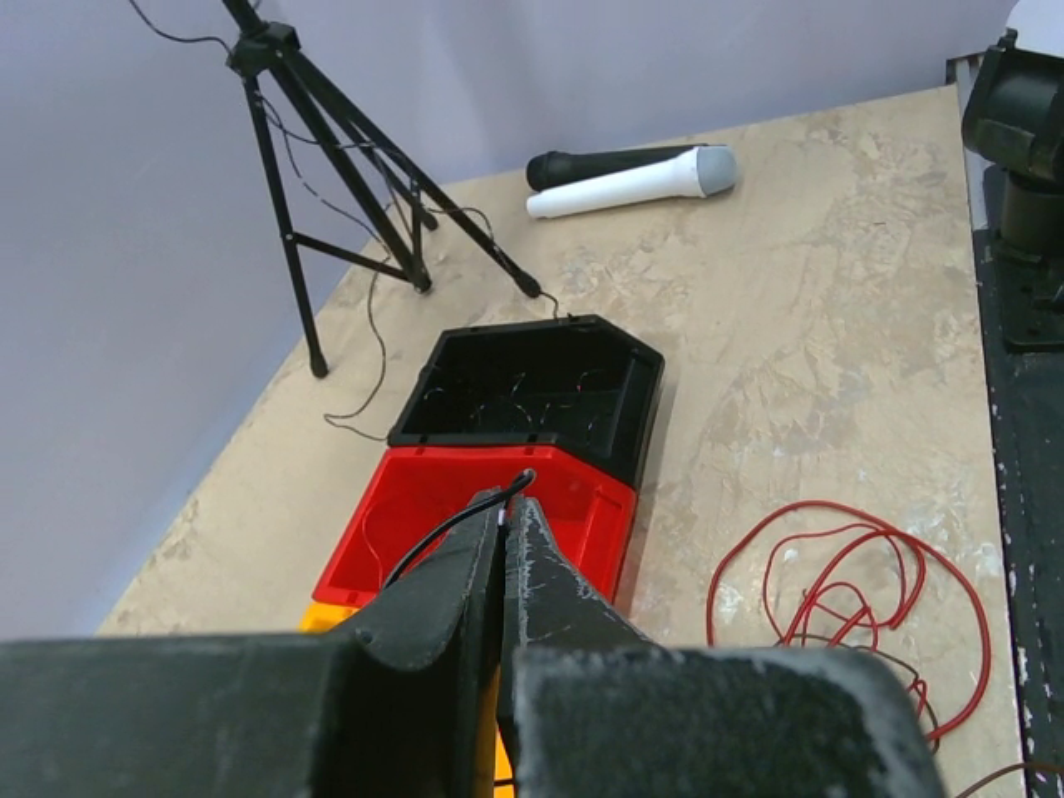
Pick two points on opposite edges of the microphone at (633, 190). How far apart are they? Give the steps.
Actual size ≈ 22.0 cm
Edges: (542, 217), (735, 161)
Size in pixels = sqrt((735 - 542)^2 + (217 - 161)^2) = 201 px
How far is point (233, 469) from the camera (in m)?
0.68
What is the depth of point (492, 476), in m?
0.44
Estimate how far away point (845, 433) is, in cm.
43.0
